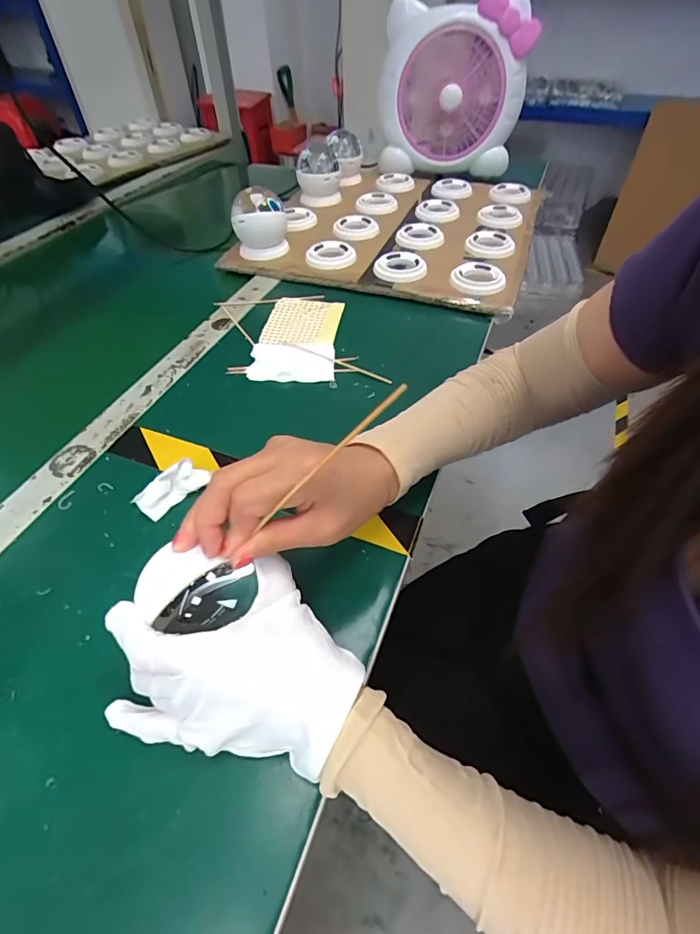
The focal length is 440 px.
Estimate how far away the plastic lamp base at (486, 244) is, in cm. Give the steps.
Opposite edges: (464, 245), (515, 245)
Real size: about 7.7 cm
Size in pixels = 515 - 464 = 51 px
Depth = focal length * real size / size in pixels = 440 * 7.7 / 51 = 66.4 cm
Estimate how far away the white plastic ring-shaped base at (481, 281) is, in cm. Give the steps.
Opposite edges: (450, 278), (506, 278)
Real size: about 7.5 cm
Size in pixels = 506 - 450 = 56 px
Depth = focal length * real size / size in pixels = 440 * 7.5 / 56 = 58.9 cm
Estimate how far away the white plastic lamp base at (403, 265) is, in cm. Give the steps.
Opposite edges: (372, 267), (427, 267)
Real size: about 7.7 cm
Size in pixels = 427 - 372 = 55 px
Depth = focal length * real size / size in pixels = 440 * 7.7 / 55 = 61.6 cm
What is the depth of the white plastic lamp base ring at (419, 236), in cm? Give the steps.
Opposite edges: (395, 237), (444, 237)
Real size: about 7.6 cm
Size in pixels = 444 - 395 = 49 px
Depth = focal length * real size / size in pixels = 440 * 7.6 / 49 = 68.2 cm
